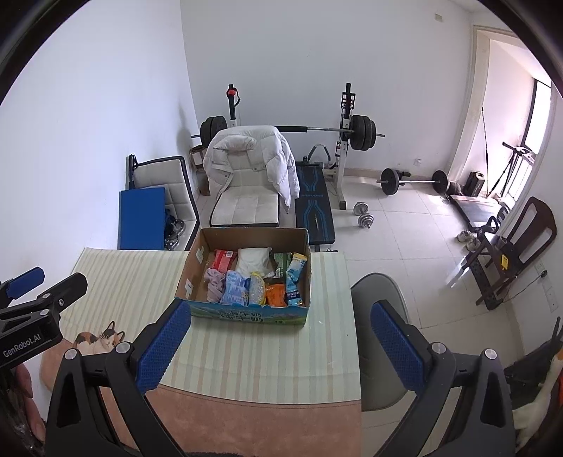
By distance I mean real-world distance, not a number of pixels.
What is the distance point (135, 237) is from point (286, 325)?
97.7cm

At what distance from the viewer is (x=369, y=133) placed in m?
1.45

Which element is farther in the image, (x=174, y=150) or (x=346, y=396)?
(x=174, y=150)

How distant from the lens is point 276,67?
4.757 feet

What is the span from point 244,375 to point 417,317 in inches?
47.81

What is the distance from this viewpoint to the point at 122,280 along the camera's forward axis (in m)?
0.63

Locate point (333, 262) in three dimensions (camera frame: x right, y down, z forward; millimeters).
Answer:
(166, 75, 659)

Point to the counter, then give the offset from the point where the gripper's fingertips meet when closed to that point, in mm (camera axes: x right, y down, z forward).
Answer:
(246, 351), offset (-84, 245, 356)

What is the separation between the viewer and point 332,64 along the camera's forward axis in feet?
4.56

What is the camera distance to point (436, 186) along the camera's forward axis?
206.1cm

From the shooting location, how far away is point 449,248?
149.6 cm

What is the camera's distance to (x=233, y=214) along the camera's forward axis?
1.26 m

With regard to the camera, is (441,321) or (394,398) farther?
(441,321)

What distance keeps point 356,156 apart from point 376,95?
2.334 ft

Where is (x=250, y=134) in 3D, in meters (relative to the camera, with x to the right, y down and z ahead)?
(-0.182, -0.640, 1.222)

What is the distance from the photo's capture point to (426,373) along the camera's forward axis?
56 millimetres

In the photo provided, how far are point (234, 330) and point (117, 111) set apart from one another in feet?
4.19

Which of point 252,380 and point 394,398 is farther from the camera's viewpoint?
point 252,380
